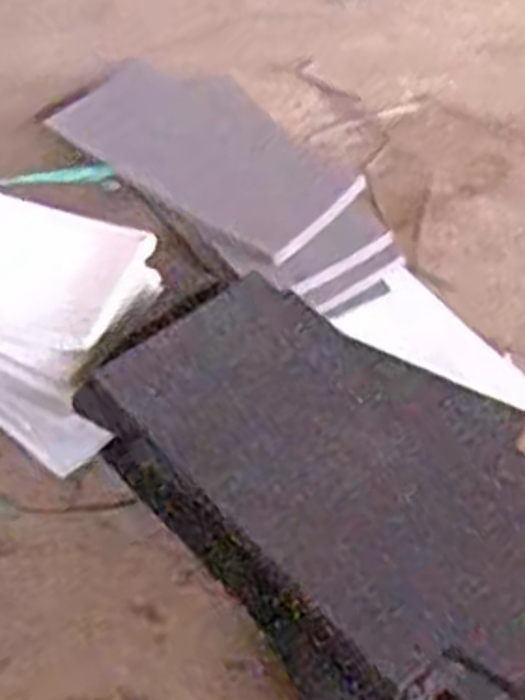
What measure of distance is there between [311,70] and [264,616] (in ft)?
1.889

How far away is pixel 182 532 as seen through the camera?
2.617ft

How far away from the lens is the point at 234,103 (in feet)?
3.424

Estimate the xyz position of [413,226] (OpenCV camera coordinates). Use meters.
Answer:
(0.132, -0.107, 0.983)

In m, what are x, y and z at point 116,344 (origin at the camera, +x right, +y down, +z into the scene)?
(-0.100, -0.004, 0.807)

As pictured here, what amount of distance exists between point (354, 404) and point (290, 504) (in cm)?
8.0

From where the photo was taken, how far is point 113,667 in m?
0.766

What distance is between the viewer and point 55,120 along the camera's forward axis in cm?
106.2

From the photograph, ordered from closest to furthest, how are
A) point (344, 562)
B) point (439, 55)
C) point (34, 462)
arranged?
1. point (344, 562)
2. point (34, 462)
3. point (439, 55)

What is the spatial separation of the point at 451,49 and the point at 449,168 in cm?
16.8

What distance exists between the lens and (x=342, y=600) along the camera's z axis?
2.432 ft

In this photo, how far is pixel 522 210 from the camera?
3.281 feet

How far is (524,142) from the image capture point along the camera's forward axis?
41.66 inches

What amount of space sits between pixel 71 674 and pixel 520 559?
0.989ft

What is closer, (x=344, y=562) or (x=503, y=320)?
(x=344, y=562)

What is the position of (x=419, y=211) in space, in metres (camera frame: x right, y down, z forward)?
(0.140, -0.123, 1.005)

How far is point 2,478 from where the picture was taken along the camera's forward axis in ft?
2.820

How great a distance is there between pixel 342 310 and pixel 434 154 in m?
0.240

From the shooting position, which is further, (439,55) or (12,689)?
(439,55)

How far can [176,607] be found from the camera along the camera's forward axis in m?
0.775

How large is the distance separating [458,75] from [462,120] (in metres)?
0.062

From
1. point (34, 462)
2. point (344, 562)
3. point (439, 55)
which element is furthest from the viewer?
point (439, 55)

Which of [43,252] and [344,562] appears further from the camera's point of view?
[43,252]
